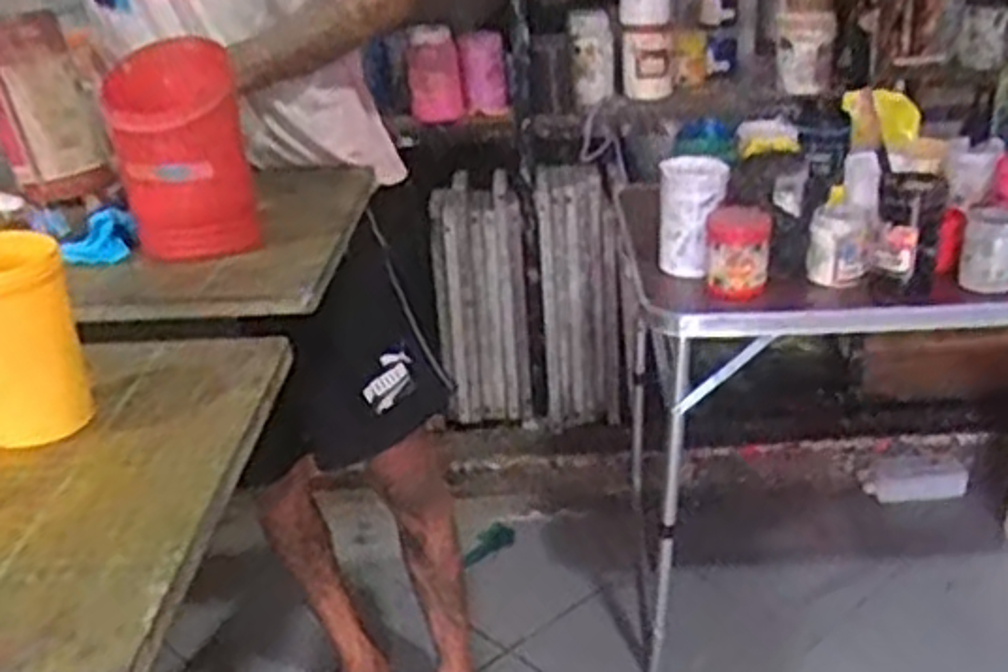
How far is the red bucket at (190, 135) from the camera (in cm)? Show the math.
Endpoints: (157, 42), (199, 262)
Real size: about 21.0 cm
Apparent size = sqrt((199 - 157)^2 + (262 - 42)^2) = 224 px
Focal length: about 1090 px
Distance = focal length * real size / apparent size = 1090 * 21.0 / 224 = 102.2 cm
